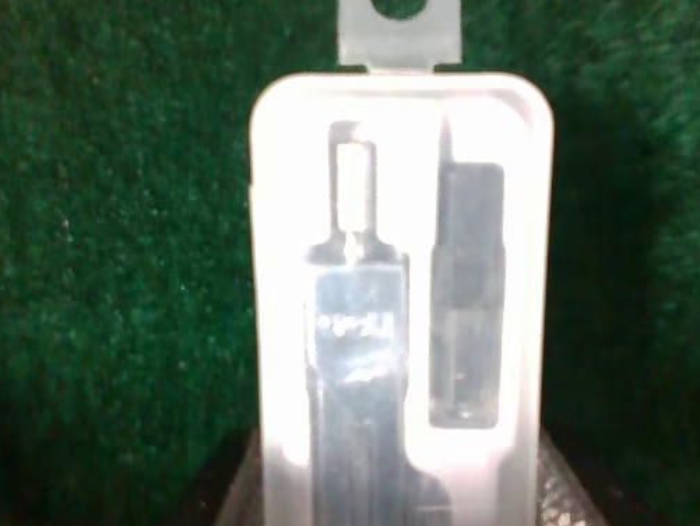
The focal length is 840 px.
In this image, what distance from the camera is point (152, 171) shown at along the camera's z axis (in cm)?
17.6

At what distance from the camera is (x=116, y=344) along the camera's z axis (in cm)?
17.8

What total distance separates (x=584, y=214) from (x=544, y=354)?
0.101 ft

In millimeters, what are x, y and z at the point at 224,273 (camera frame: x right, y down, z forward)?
(-26, 2, 177)

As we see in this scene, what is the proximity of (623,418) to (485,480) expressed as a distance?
7.8 centimetres

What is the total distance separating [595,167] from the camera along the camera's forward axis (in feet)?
0.580

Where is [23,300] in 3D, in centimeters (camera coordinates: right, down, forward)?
(-6.8, 0.8, 17.7)

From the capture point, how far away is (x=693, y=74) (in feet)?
0.577

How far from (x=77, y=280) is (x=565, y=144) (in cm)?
10.6

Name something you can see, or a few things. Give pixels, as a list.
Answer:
- cassette [398,311]

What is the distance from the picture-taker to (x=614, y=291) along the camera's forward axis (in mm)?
178

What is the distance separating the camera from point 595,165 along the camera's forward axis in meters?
0.177

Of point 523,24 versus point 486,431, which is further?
point 523,24

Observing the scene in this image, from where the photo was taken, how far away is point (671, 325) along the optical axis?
17.9cm

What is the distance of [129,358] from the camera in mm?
178

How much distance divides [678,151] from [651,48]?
2.2 cm

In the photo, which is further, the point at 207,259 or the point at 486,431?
the point at 207,259
